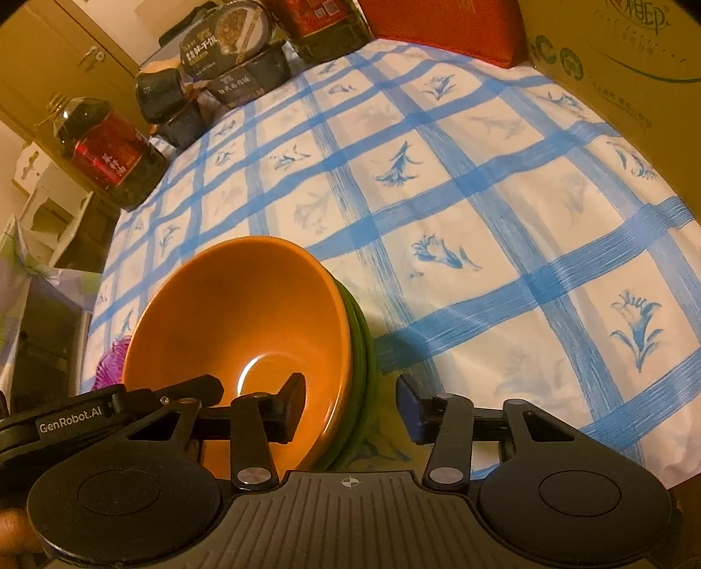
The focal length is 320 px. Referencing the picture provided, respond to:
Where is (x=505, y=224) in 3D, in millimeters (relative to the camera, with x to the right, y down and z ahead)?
(128, -65, 241)

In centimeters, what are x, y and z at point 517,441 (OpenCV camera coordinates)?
(4.0, 3.3, 6.6)

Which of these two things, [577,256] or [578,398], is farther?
[577,256]

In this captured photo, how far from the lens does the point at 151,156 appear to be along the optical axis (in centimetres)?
57.7

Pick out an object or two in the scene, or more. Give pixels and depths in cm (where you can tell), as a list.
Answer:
- orange bowl [244, 314]: 19.1 cm
- pink patterned glass bowl [111, 358]
- red-labelled bottle [105, 148]: 47.6 cm
- cardboard box [614, 56]

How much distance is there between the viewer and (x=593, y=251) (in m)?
0.20

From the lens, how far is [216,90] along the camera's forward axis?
53.5cm

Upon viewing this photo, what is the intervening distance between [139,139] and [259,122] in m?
0.31

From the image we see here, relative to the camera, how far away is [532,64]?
12.06 inches

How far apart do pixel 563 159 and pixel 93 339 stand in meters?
0.74

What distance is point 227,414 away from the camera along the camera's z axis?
3.47 inches

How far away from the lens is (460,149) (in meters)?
0.29

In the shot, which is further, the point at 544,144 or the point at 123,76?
the point at 123,76

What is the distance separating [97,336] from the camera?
461 millimetres

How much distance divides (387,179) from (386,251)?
88 millimetres

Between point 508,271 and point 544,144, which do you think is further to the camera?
point 544,144

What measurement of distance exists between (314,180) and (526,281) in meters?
0.26

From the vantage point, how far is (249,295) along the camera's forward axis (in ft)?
0.61
